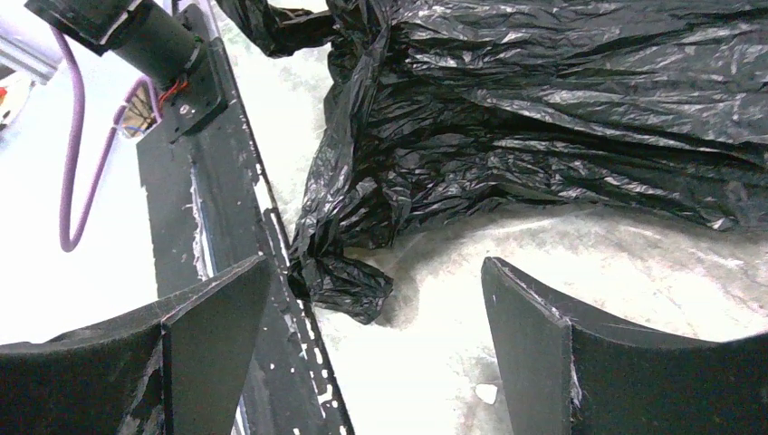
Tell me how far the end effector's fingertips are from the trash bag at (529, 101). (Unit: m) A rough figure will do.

About 0.09 m.

